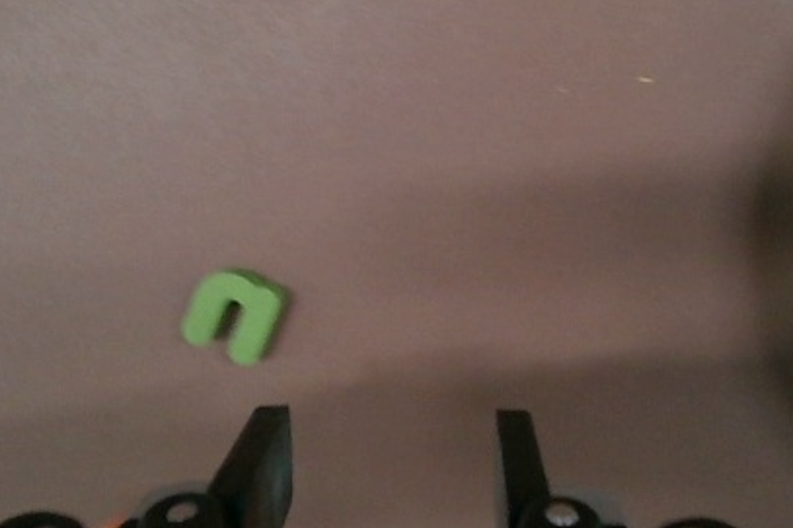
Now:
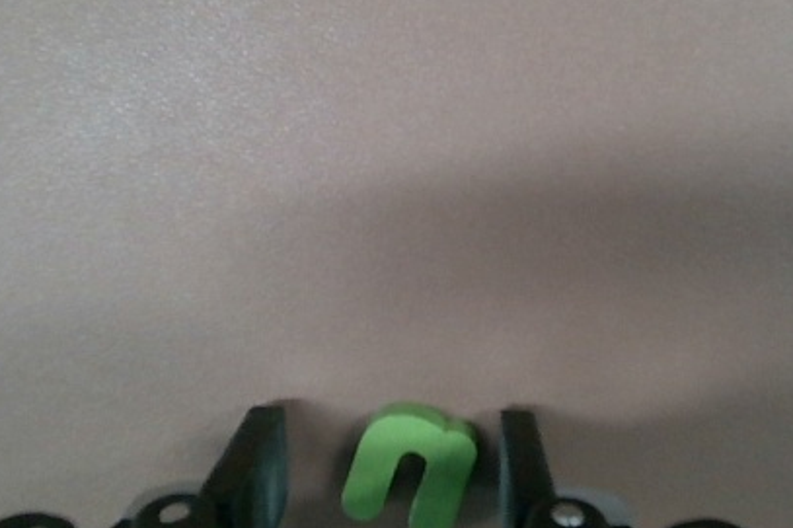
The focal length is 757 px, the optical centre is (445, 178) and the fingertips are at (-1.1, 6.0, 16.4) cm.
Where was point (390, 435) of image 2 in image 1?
[216, 287]
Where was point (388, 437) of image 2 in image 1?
[216, 288]
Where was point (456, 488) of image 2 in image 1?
[265, 325]
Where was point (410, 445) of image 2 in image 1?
[231, 294]
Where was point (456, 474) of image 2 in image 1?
[264, 316]
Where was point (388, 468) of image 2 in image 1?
[214, 311]
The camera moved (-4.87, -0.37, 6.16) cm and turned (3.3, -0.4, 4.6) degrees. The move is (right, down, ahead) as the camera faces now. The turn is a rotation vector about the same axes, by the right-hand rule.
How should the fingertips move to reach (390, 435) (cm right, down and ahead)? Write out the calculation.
Match in image 1: (216, 287)
Lens distortion: small
With the camera's turn undone = (216, 287) rotated by (-3.3, 0.4, -4.6) degrees = (231, 350)
Shift in x = 231 − 390 = -159 px
Pixels from centre = 231 − 445 = -214 px
Depth = (focal length × move right − pixels from centre × move ahead) / shift = (757 × (-4.87) − (-214) × 6.16) / (-159) = (-3686.59 − (-1318.24)) / (-159) = -2368.35 / (-159) = 14.9 cm
Right of the camera = (x − centre x) × depth / focal length = (390 − 445) × 14.9 / 757 = -1.1 cm
Down from the camera = (y − centre y) × depth / focal length = (435 − 178) × 14.9 / 757 = 5.1 cm
From the fingertips = (right, down, depth) − fingertips = (-1.1, 5.1, 14.9) − (-1.1, 6.0, 16.4) = (0.0, -0.9, -1.5) cm
Is that point where the fingertips would close? maybe
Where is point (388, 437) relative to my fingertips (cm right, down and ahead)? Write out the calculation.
Match in image 1: (216, 288)
Lens distortion: small
With the camera's turn undone = (216, 288) rotated by (-3.3, 0.4, -4.6) degrees = (231, 351)
Shift in x = 231 − 388 = -157 px
Pixels from centre = 231 − 445 = -214 px
Depth = (focal length × move right − pixels from centre × move ahead) / shift = (757 × (-4.87) − (-214) × 6.16) / (-157) = (-3686.59 − (-1318.24)) / (-157) = -2368.35 / (-157) = 15.1 cm
Right of the camera = (x − centre x) × depth / focal length = (388 − 445) × 15.1 / 757 = -1.1 cm
Down from the camera = (y − centre y) × depth / focal length = (437 − 178) × 15.1 / 757 = 5.2 cm
From the fingertips = (right, down, depth) − fingertips = (-1.1, 5.2, 15.1) − (-1.1, 6.0, 16.4) = (0.0, -0.8, -1.3) cm
Is that point where the fingertips would close? yes
